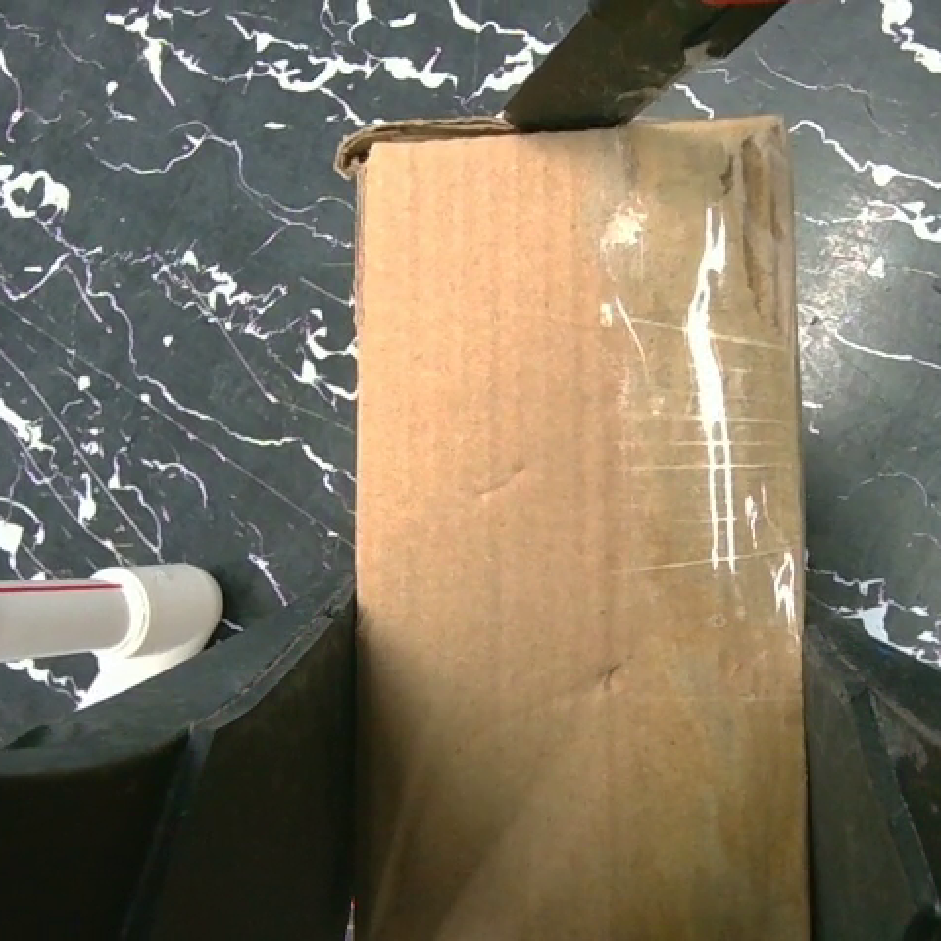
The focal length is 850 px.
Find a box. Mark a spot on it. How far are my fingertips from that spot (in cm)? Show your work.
Where the fingertips would meet: pixel (568, 580), depth ≈ 14.9 cm
Box: pixel (583, 763), depth ≈ 11.0 cm
Ahead = object depth − fingertip depth = 11.0 − 14.9 = -3.9 cm
Right of the fingertips ≈ 0.2 cm
Down from the fingertips ≈ 1.9 cm
Total distance = √(ahead² + right² + down²) = √((-3.9)² + 0.2² + 1.9²) = 4.3 cm
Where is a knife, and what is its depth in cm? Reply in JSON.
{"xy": [642, 40], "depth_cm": 9.8}
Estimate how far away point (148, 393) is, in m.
0.366
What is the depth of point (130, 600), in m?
0.297
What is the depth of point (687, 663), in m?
0.110
